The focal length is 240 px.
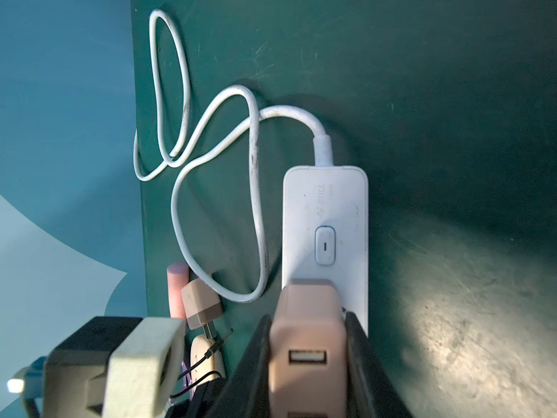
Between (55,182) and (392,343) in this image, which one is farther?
(55,182)

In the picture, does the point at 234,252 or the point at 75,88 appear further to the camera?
the point at 75,88

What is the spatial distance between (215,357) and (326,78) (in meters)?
0.298

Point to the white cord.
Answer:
(253, 160)

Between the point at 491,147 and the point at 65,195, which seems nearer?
the point at 491,147

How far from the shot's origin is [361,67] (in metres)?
0.130

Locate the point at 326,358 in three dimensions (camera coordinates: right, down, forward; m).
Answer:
(0.014, 0.038, 0.068)

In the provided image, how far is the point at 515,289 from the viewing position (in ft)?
0.314

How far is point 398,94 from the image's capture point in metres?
0.118

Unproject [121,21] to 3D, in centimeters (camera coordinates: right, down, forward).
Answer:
(-25.6, -28.8, 40.7)

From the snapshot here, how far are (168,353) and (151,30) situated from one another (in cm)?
37.2

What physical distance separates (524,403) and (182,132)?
1.089ft

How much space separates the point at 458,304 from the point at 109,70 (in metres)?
0.542

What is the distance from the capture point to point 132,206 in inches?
19.03

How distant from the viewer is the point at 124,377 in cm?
8.8

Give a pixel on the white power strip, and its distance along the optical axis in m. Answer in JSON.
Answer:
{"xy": [325, 216], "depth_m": 0.107}

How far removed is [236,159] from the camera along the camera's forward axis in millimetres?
229

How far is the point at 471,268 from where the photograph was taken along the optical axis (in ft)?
0.348

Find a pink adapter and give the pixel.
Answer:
[308,309]

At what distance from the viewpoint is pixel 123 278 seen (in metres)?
0.507
